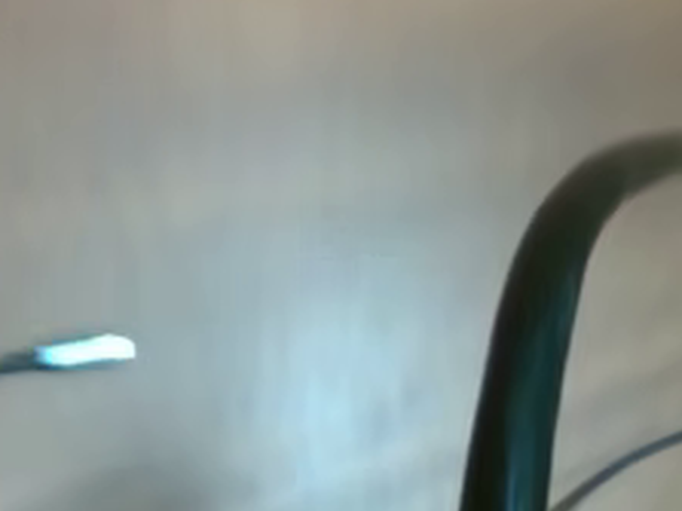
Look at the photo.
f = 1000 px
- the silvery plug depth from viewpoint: 42 centimeters
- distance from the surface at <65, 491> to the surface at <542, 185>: 24 centimeters
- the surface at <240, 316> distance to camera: 43 centimeters
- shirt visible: NO
